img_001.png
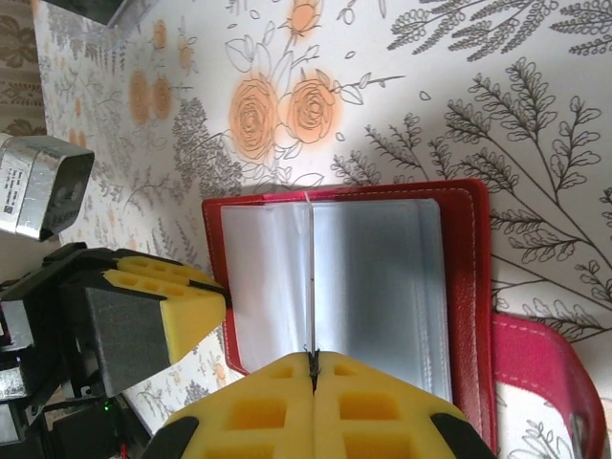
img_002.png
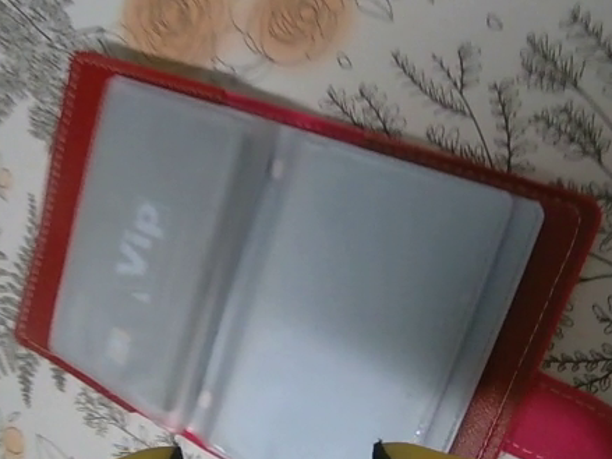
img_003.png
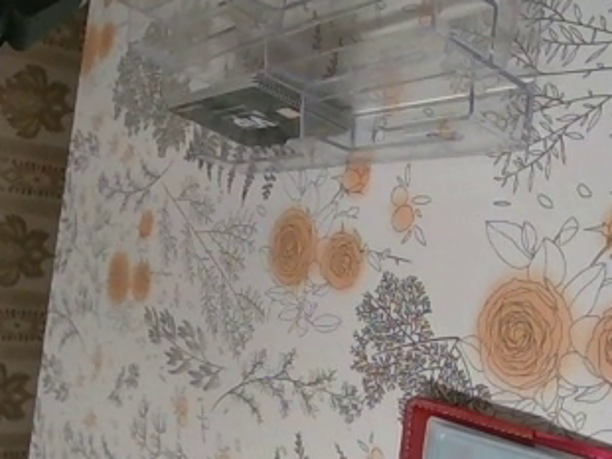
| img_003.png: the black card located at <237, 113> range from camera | 0.375 meters |
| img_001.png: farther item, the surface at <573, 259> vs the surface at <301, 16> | the surface at <301, 16> |
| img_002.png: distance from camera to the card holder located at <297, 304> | 0.146 meters |
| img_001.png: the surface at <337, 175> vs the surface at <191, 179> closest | the surface at <337, 175> |
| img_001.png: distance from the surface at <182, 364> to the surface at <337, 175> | 0.224 meters |
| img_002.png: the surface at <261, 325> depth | 0.150 meters |
